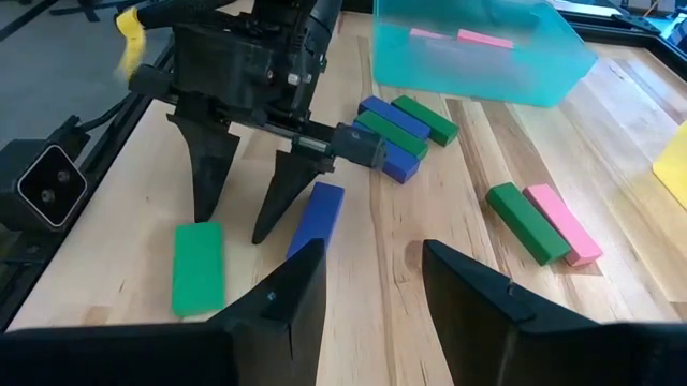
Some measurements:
The left-right offset of the blue-purple block seen at (x=402, y=164) with respect to the end effector is 1.4 inches to the right.
With the gripper as reference, the blue block seen at (x=320, y=213) sits to the left.
The lateral correction needed for the green block seen at (x=526, y=221) is to the right.
